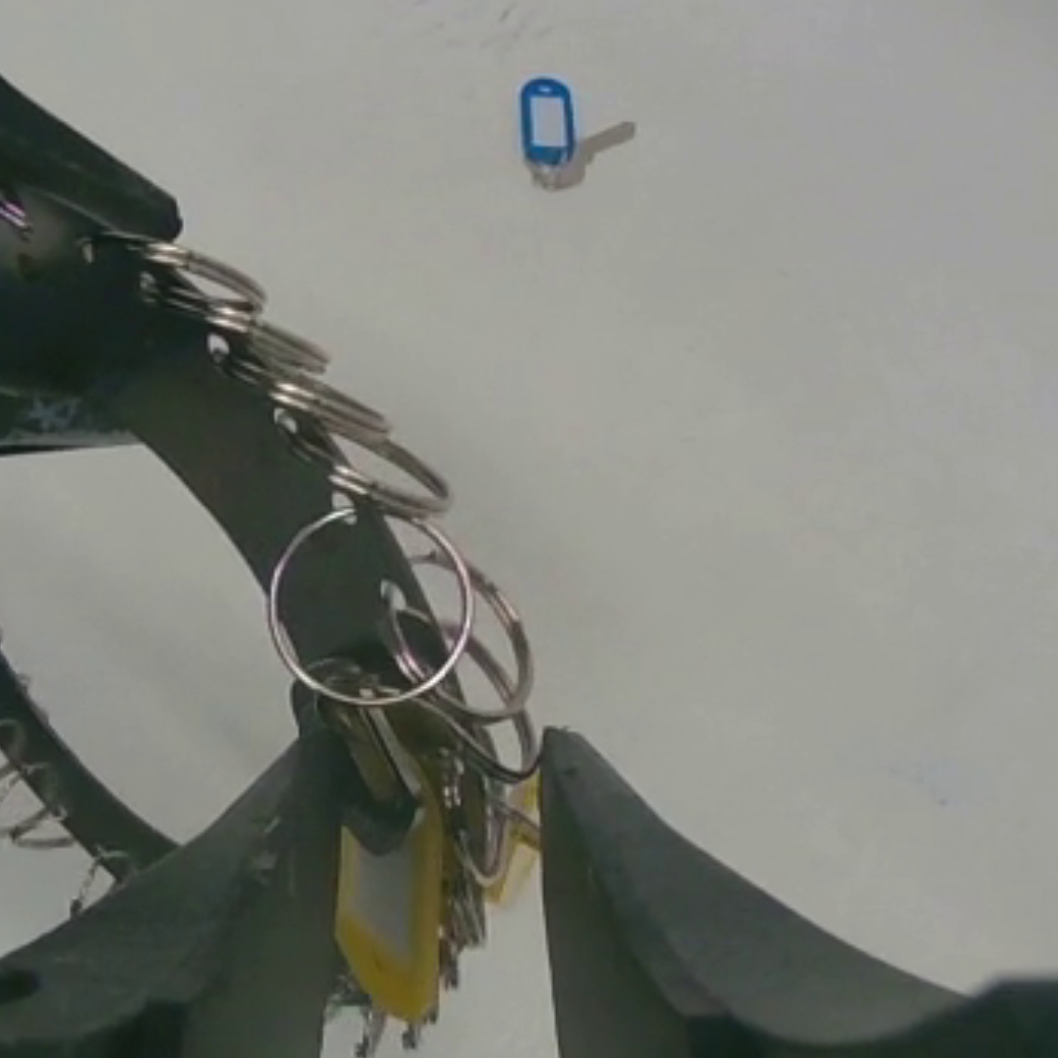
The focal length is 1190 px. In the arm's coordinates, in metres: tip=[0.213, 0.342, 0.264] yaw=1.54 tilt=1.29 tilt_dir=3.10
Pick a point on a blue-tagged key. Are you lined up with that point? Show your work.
Blue-tagged key: at (550, 132)
Going straight down, the gripper lands at: (437, 759)
Error right in the picture ≈ 0.053 m
Error up in the picture ≈ 0.346 m
Picture right, in the arm's axes = (cos(yaw), sin(yaw)) = (cos(1.54), sin(1.54)) = (0.031, 1.000)
Picture up, in the arm's axes = (-sin(yaw), cos(yaw)) = (-1.000, 0.031)
Move = error right · picture right + error up · picture up = 0.053 · (0.031, 1.000) + 0.346 · (-1.000, 0.031) = (-0.344, 0.064) m
Goal = tip + move = (0.213, 0.342) + (-0.344, 0.064) = (-0.131, 0.406) m
Length of the move = √((-0.344)² + 0.064²) = 0.350 m
Lined up (within 0.02 m)? 0.350 ≥ 0.02, so no
